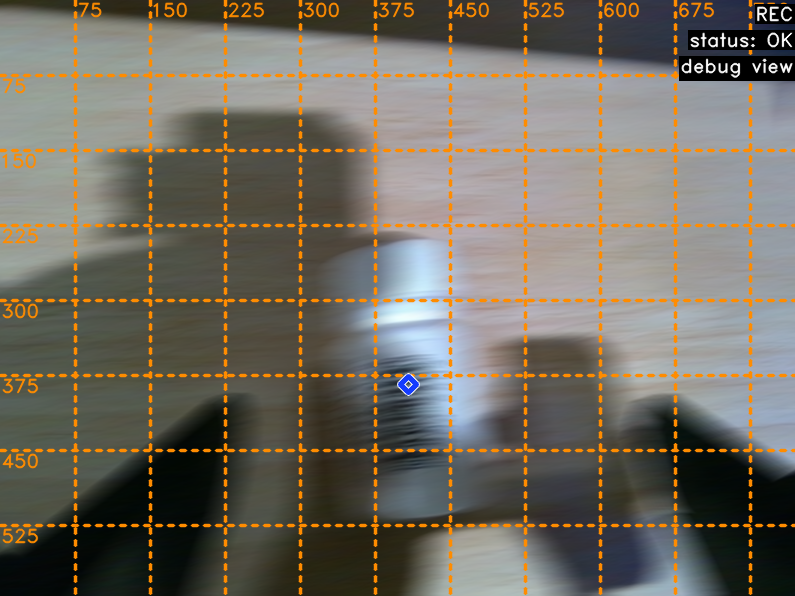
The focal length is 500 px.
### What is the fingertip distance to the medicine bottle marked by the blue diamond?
Around 1.0 cm

